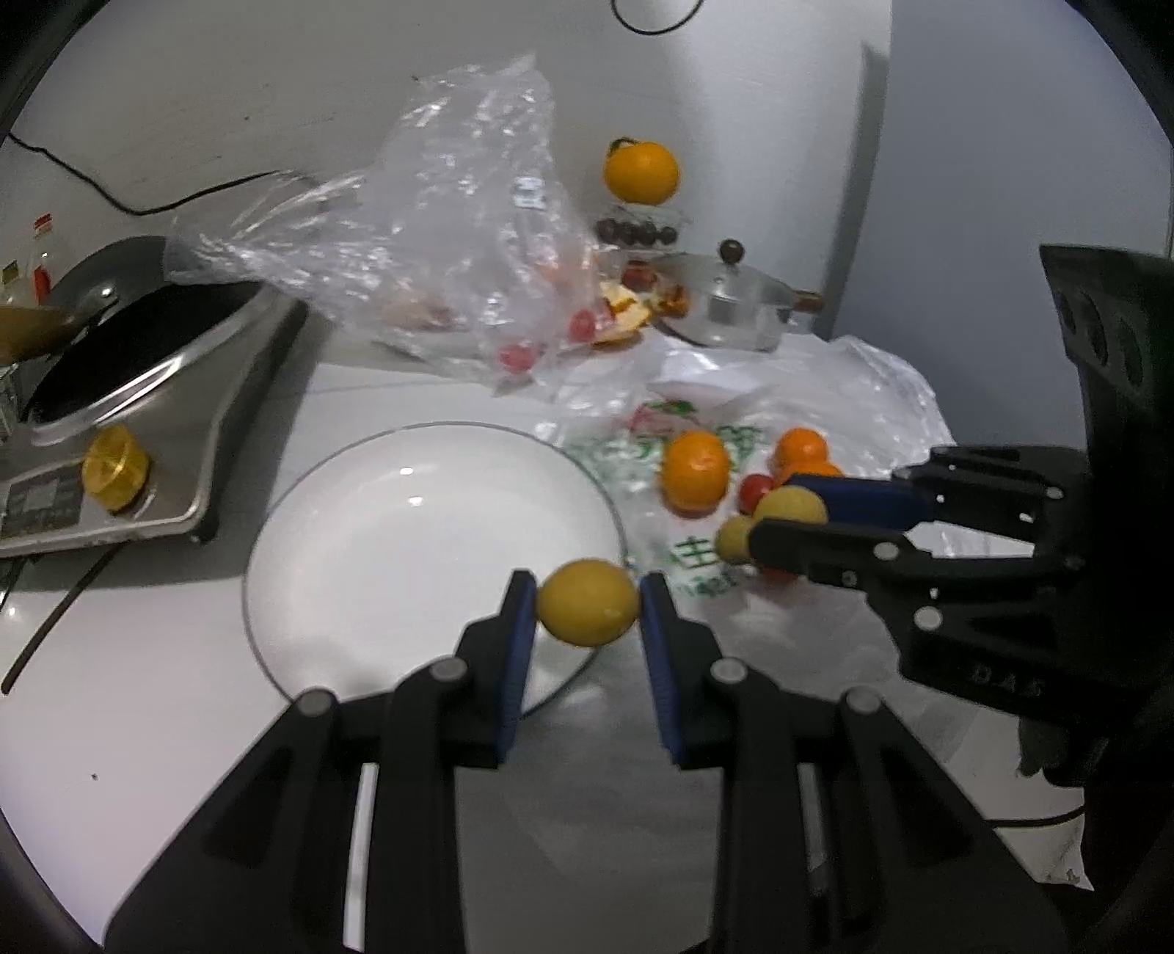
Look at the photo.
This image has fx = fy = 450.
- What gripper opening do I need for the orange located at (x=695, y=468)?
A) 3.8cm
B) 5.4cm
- A)
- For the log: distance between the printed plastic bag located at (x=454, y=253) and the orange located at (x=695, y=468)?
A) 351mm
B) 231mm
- B)
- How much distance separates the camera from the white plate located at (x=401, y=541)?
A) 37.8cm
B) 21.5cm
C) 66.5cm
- B)
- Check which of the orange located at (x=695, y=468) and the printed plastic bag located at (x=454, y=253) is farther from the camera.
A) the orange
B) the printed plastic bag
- B)
